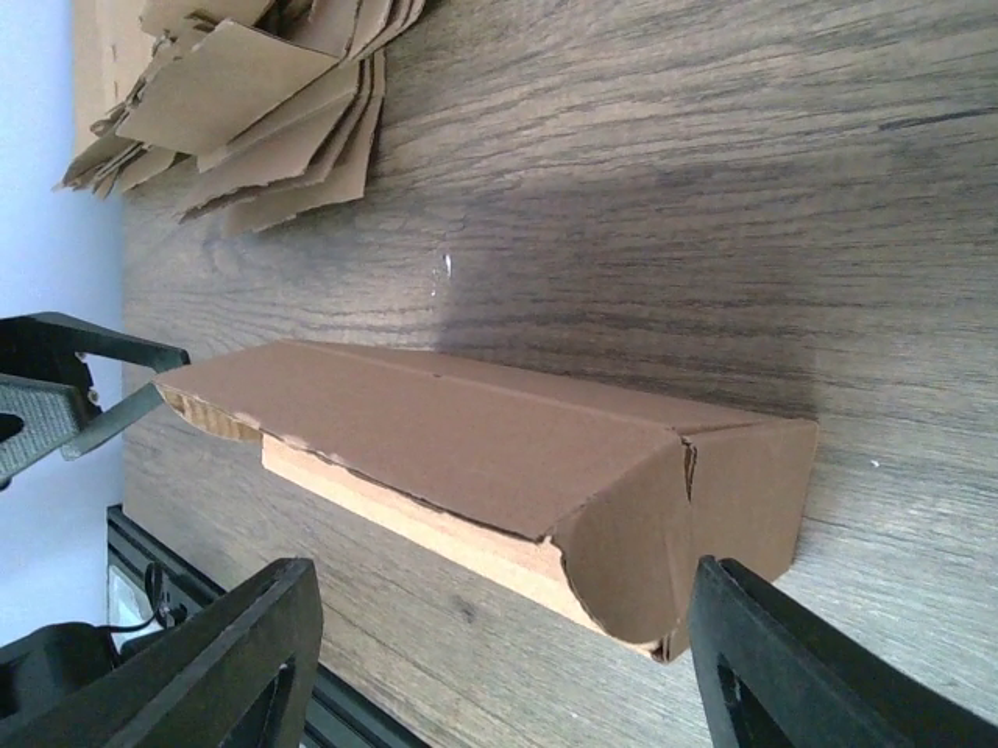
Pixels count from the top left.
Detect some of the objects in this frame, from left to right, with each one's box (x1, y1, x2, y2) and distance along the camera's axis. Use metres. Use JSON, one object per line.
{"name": "cardboard piece", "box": [115, 146, 178, 193], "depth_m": 0.512}
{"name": "cardboard piece", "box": [117, 20, 335, 154], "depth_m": 0.353}
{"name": "cardboard piece", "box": [198, 64, 360, 171], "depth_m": 0.342}
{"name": "cardboard piece", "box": [223, 53, 385, 237], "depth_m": 0.335}

